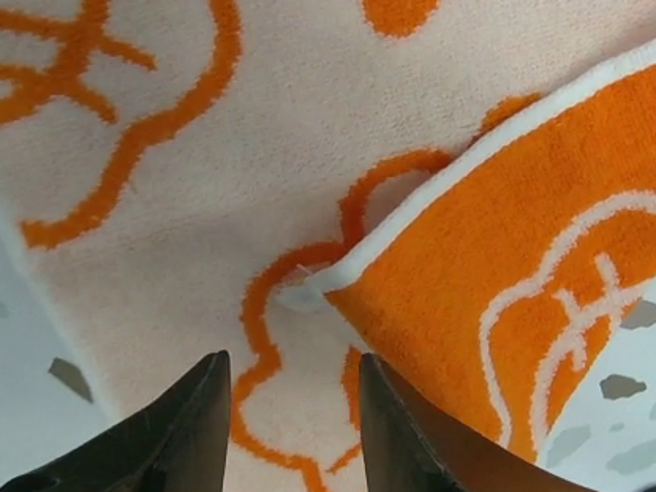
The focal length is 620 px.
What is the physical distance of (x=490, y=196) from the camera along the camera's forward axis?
175 mm

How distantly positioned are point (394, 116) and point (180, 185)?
2.31 inches

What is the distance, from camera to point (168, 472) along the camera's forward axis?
0.08m

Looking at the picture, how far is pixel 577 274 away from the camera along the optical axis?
0.627 feet

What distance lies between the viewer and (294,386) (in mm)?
198

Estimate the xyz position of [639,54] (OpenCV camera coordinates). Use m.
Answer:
(0.080, -0.049, 0.168)

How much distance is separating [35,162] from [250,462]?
11.9cm

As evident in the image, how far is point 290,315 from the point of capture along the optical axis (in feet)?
0.61

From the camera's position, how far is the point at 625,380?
0.732 ft

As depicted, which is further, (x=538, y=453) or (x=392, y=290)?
(x=538, y=453)

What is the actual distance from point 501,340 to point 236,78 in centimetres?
10.9

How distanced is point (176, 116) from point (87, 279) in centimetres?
5.2

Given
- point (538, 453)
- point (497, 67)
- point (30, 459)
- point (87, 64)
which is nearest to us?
point (87, 64)

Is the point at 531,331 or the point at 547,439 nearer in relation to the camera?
the point at 531,331

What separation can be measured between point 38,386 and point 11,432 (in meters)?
0.02

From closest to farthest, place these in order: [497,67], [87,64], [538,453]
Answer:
[87,64], [497,67], [538,453]

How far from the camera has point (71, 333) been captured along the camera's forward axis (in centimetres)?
17.5

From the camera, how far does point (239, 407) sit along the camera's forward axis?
0.634ft

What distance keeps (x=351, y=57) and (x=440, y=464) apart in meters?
0.11

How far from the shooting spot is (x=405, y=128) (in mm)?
168

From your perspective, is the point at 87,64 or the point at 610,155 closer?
the point at 87,64

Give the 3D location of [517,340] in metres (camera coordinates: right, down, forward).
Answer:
(0.058, 0.029, 0.193)

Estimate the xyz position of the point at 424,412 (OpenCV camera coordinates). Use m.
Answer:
(0.016, 0.028, 0.103)
